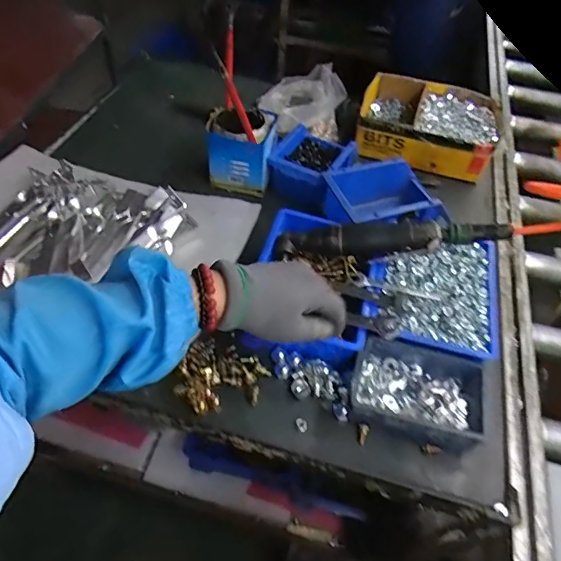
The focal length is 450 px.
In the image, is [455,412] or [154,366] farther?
[455,412]

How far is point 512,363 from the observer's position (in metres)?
0.584

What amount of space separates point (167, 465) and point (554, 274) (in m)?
0.757

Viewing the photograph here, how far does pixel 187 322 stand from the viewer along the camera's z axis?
0.359m

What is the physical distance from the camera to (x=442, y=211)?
0.691 metres

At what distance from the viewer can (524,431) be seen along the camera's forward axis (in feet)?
1.747

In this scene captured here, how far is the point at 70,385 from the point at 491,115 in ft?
2.740

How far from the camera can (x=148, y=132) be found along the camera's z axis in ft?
2.900

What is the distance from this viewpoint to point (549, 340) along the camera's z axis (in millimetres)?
639

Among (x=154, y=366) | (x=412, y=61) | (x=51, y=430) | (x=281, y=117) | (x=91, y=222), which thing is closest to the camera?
(x=154, y=366)

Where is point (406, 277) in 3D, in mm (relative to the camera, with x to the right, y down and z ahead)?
(160, -4, 571)

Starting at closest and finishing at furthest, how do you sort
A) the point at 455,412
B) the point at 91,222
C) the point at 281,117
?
1. the point at 455,412
2. the point at 91,222
3. the point at 281,117

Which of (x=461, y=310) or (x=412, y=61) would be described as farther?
(x=412, y=61)

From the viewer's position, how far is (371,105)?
2.940ft

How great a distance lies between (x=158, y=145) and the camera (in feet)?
2.859

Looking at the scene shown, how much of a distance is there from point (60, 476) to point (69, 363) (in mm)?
702

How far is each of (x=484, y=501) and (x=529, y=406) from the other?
0.476 feet

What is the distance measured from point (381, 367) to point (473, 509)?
168 millimetres

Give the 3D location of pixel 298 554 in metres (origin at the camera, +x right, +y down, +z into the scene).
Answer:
(0.040, 0.593, 0.974)

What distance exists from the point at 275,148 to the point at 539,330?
477 millimetres

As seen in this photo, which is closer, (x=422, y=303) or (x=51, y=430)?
(x=422, y=303)

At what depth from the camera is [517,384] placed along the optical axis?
565 mm

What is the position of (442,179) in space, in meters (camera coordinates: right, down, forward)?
(0.290, -0.181, 0.802)
